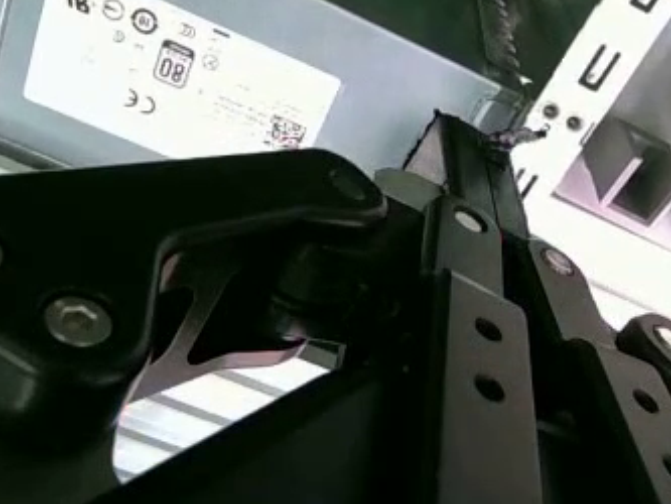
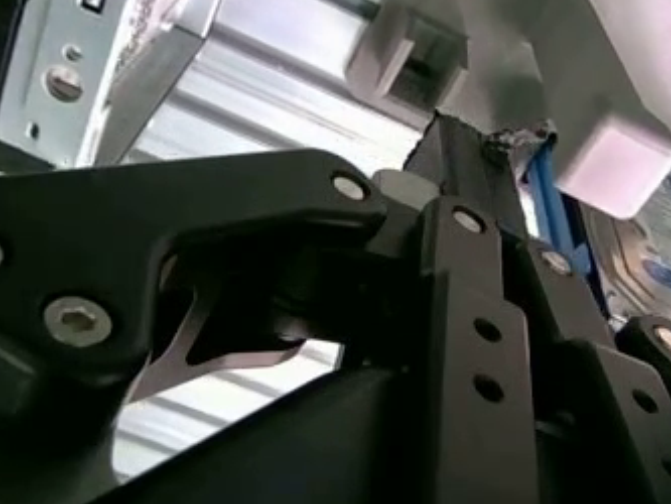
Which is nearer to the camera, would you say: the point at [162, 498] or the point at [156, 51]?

the point at [162, 498]

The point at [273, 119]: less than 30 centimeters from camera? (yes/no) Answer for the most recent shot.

no

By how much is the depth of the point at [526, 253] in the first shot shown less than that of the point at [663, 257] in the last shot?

16.2 centimeters

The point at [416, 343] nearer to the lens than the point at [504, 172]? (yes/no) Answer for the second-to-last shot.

yes

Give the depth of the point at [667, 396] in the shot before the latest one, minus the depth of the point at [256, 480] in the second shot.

2.5 centimeters

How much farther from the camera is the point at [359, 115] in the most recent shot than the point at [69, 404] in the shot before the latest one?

31.0 centimeters

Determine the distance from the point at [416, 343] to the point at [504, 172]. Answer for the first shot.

6.7 centimeters

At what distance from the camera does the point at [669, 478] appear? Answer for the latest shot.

8.0 centimeters

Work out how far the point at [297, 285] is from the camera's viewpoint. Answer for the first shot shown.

11.2 centimeters

